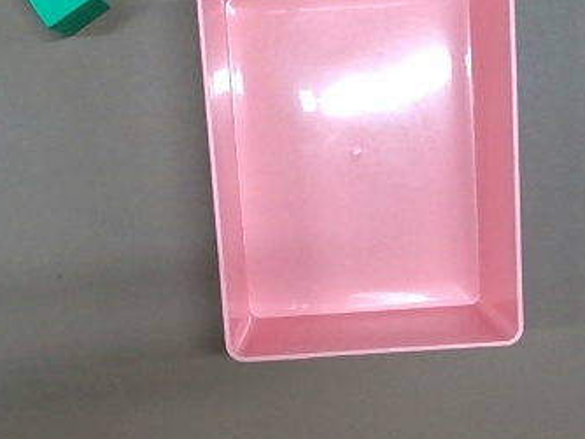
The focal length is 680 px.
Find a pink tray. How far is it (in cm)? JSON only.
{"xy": [361, 60], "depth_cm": 60.9}
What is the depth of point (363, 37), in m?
0.61
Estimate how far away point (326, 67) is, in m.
0.61
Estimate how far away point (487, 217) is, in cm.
60.1
